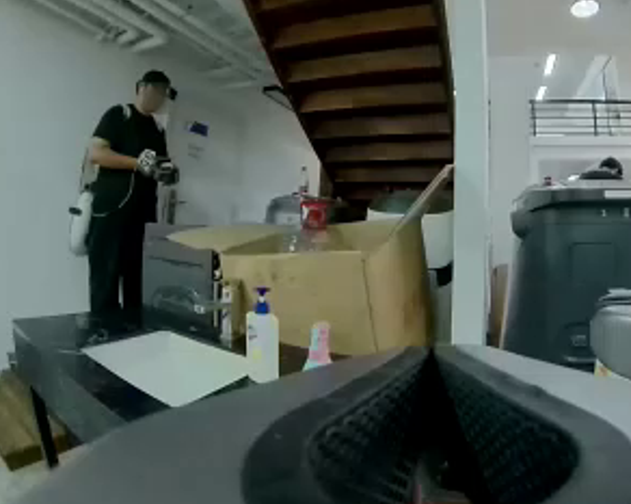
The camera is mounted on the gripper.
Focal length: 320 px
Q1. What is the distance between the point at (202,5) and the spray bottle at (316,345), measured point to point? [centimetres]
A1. 276.7 centimetres

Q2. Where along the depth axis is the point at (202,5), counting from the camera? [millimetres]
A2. 2178 millimetres

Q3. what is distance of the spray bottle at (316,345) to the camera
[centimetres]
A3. 52.5 centimetres

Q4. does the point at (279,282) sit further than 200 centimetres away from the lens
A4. no

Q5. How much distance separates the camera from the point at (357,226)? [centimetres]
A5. 139.6 centimetres

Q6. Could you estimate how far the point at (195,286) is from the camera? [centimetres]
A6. 149.8 centimetres

